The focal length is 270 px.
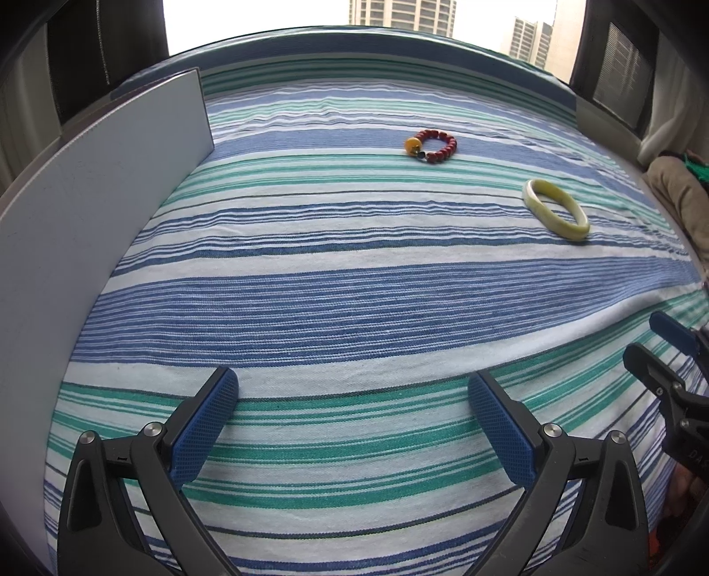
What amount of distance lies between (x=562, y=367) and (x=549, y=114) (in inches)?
30.25

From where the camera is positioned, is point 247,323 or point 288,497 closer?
point 288,497

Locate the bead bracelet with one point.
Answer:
(432,145)

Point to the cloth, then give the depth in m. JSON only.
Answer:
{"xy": [309, 301], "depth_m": 0.138}

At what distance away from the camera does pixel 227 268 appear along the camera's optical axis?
0.15 meters

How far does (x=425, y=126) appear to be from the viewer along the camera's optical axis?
0.28 metres

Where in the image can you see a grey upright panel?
(89, 213)

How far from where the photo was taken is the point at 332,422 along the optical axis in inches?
4.12

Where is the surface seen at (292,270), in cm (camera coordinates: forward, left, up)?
(14.8, 3.3, 1.3)

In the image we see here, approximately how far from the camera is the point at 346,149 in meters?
0.23

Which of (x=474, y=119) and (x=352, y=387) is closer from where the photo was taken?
(x=352, y=387)

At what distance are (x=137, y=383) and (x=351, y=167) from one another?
8.56 inches

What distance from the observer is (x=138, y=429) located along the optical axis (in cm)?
9.1

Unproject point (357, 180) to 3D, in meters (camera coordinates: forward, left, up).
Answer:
(0.201, -0.004, 0.088)

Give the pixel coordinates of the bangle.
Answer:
(556, 208)

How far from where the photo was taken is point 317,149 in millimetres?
234

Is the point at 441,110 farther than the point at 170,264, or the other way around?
the point at 441,110

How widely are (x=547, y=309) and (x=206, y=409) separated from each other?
183 mm

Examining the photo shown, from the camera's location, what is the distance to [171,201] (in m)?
0.19

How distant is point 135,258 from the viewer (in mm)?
151

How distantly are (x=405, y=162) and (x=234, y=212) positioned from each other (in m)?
0.15
